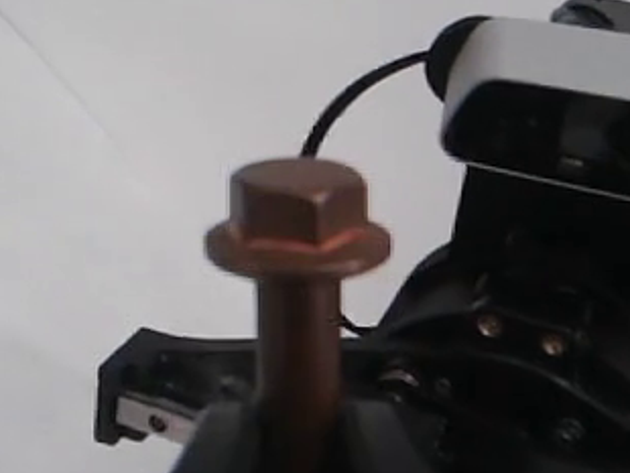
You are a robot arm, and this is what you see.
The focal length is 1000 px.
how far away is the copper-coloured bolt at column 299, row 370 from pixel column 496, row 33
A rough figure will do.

111 mm

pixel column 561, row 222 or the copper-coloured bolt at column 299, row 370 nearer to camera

the copper-coloured bolt at column 299, row 370

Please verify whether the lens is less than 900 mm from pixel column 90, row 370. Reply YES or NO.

YES

